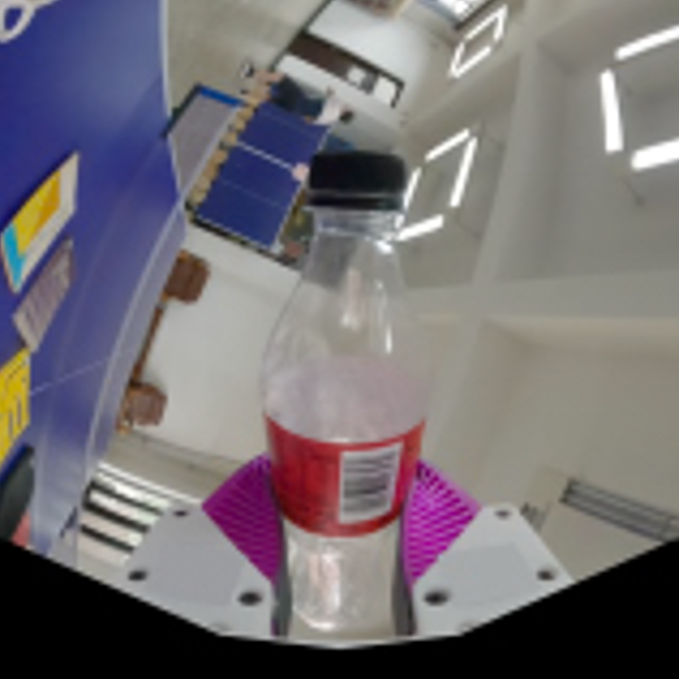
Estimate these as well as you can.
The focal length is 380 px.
Report the depth value at the spot at pixel (483, 6). Answer in m. Return JSON. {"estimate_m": 5.74}
As seen in the photo, which lies farther from the camera: the spot at pixel (590, 569) or the spot at pixel (277, 135)? Return JSON. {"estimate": "spot at pixel (277, 135)"}
Looking at this photo, is the spot at pixel (444, 79) or the spot at pixel (122, 191) farther from where the picture was taken? Return JSON. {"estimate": "spot at pixel (444, 79)"}
In three-dimensional space, how far apart are the spot at pixel (436, 440) and the spot at pixel (122, 191) (m)? Return JSON. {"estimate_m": 2.83}
Where along the depth axis is the spot at pixel (436, 440), counting from the camera (m)? Return JSON. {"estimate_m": 2.95}
Is the spot at pixel (483, 251) in excess of 5.8m from the lens? Return JSON. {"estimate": false}
